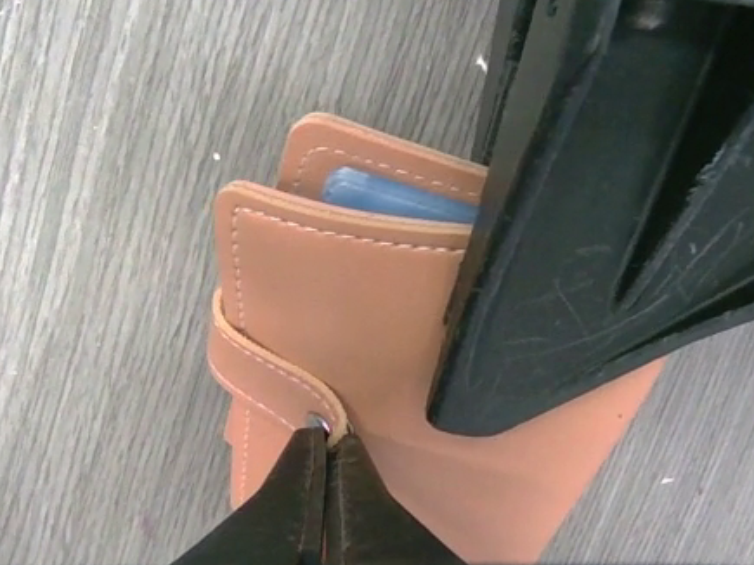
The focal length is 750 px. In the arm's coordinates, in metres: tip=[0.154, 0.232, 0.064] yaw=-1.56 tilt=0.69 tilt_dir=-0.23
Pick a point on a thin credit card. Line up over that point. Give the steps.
Thin credit card: pixel (354, 191)
Spot straight below the gripper: (287, 384)
Gap right in the image ≈ 0.002 m
Gap up in the image ≈ 0.050 m
Image right, in the arm's axes = (cos(yaw), sin(yaw)) = (cos(-1.56), sin(-1.56)) = (0.011, -1.000)
Image up, in the arm's axes = (-sin(yaw), cos(yaw)) = (1.000, 0.011)
Move = gap right · image right + gap up · image up = 0.002 · (0.011, -1.000) + 0.050 · (1.000, 0.011) = (0.050, -0.001) m
Target = tip + move = (0.154, 0.232) + (0.050, -0.001) = (0.204, 0.231) m
Length of the move = √(0.050² + (-0.001)²) = 0.050 m
Already lined up (within 0.02 m)? 0.050 ≥ 0.02, so no
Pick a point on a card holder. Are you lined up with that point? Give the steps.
Card holder: pixel (333, 274)
Spot straight below the gripper: (287, 384)
Gap right in the image ≈ -0.002 m
Gap up in the image ≈ 0.037 m
Image right, in the arm's axes = (cos(yaw), sin(yaw)) = (cos(-1.56), sin(-1.56)) = (0.011, -1.000)
Image up, in the arm's axes = (-sin(yaw), cos(yaw)) = (1.000, 0.011)
Move = gap right · image right + gap up · image up = -0.002 · (0.011, -1.000) + 0.037 · (1.000, 0.011) = (0.037, 0.002) m
Target = tip + move = (0.154, 0.232) + (0.037, 0.002) = (0.191, 0.234) m
Length of the move = √(0.037² + 0.002²) = 0.037 m
Lined up (within 0.02 m)? 0.037 ≥ 0.02, so no
